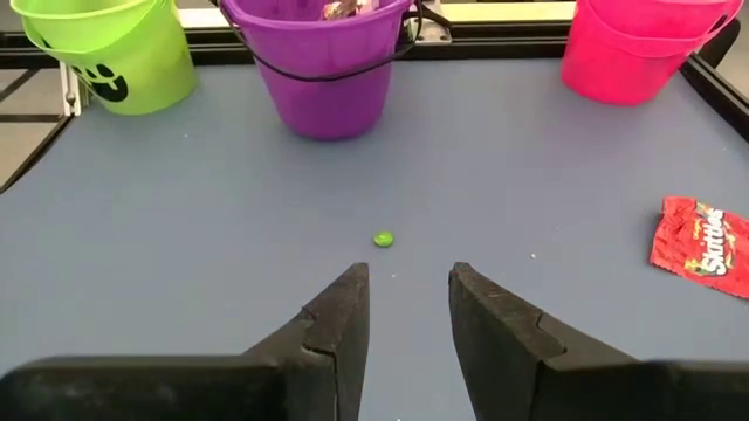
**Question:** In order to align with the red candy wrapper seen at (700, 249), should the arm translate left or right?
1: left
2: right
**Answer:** 2: right

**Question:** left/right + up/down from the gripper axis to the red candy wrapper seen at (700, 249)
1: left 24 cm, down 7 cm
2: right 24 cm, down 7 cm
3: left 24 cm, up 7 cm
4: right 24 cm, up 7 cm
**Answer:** 2: right 24 cm, down 7 cm

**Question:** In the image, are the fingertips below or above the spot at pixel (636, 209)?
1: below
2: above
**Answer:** 1: below

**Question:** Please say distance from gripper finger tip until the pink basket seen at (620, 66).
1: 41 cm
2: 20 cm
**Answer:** 1: 41 cm

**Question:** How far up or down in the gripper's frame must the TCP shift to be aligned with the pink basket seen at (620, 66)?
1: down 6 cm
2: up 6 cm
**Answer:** 2: up 6 cm

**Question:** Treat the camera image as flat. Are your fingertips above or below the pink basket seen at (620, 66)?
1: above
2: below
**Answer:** 2: below

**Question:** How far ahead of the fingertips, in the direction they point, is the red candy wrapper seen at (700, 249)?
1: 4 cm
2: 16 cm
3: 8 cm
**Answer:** 2: 16 cm

